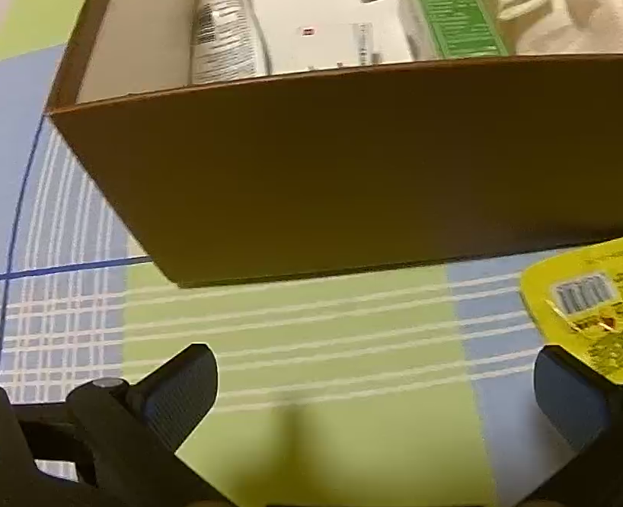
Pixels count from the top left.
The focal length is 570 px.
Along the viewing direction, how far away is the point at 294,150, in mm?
170 millimeters from the camera.
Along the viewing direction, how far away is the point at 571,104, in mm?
152 millimeters from the camera.
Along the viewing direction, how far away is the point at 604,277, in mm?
223 millimeters from the camera.
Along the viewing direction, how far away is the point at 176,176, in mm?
180 millimeters from the camera.
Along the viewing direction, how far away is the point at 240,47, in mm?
299 millimeters from the camera.
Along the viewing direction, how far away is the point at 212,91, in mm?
146 millimeters from the camera.
